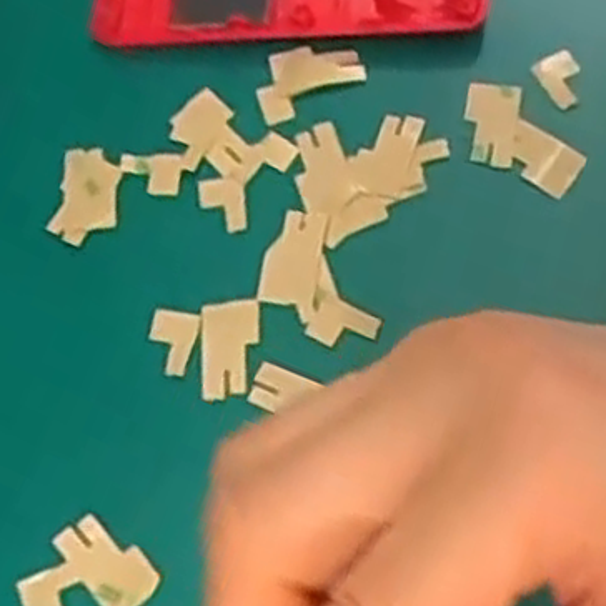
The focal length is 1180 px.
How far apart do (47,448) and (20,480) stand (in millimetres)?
10

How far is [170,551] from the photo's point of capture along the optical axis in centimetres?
30.4

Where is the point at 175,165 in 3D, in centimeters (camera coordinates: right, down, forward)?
(-3.7, -4.1, 34.9)

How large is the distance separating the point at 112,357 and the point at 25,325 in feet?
0.09

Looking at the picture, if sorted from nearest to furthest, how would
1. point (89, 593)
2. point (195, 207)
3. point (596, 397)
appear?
point (596, 397), point (89, 593), point (195, 207)

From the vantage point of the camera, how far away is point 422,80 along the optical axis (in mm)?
348

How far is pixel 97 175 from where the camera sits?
0.35m

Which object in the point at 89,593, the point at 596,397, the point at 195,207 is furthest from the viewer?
the point at 195,207

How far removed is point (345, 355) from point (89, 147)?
0.338 ft

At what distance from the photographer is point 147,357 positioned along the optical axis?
1.071 ft

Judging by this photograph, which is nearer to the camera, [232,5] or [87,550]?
[87,550]

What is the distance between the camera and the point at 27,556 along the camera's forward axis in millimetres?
310

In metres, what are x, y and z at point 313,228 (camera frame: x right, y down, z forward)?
(0.003, -0.021, 0.333)

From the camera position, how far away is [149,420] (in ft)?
1.05

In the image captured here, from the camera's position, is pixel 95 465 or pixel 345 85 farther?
pixel 345 85

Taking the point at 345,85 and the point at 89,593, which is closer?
the point at 89,593

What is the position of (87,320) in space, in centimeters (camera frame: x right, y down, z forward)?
(-6.0, 0.5, 33.3)

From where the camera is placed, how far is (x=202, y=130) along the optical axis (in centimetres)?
35.0

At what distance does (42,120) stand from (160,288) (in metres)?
0.07

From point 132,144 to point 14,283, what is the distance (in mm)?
54

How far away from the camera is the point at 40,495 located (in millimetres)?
317

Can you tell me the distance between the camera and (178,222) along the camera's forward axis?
0.34 m

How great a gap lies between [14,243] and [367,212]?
10.1 cm
